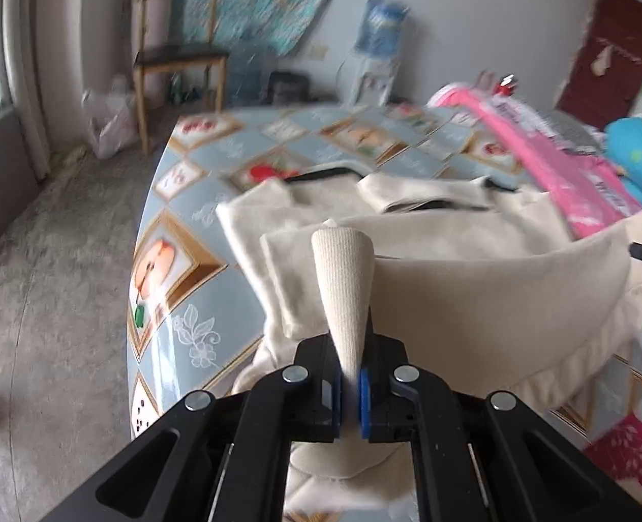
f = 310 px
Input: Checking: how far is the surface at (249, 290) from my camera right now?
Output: From the look of it, the surface at (249, 290) is 282 mm from the camera.
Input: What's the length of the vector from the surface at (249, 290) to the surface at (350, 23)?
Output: Measured point to point, the surface at (249, 290) and the surface at (350, 23) are 1958 mm apart.
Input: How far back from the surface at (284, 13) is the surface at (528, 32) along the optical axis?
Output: The depth offset of the surface at (528, 32) relative to the surface at (284, 13) is 221 mm.
